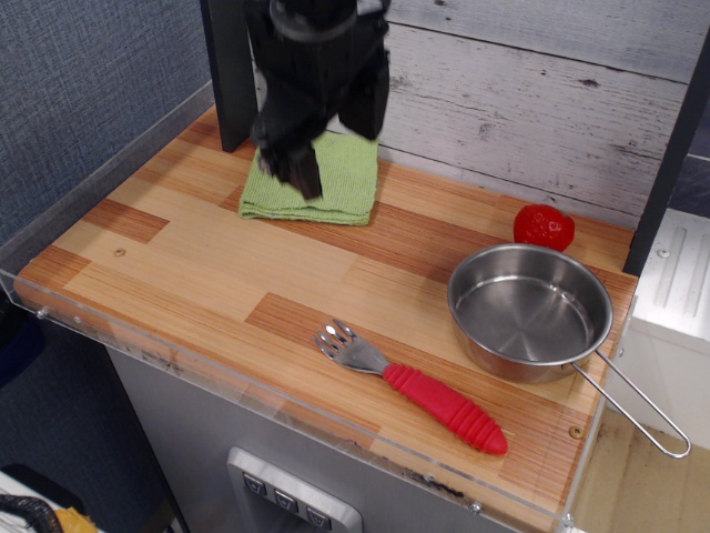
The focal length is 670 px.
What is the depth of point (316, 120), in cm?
35.9
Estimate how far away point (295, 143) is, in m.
0.347
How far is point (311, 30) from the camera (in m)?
0.302
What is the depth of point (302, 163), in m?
0.350
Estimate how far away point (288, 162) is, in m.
0.353
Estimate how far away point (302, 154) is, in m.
0.346
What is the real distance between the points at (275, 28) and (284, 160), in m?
0.070
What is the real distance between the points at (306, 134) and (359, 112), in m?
0.055
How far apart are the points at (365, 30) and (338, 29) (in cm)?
6.7
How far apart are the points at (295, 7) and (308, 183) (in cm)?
9.9
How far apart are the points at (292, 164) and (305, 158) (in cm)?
0.8
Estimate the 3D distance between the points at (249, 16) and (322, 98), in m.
0.052
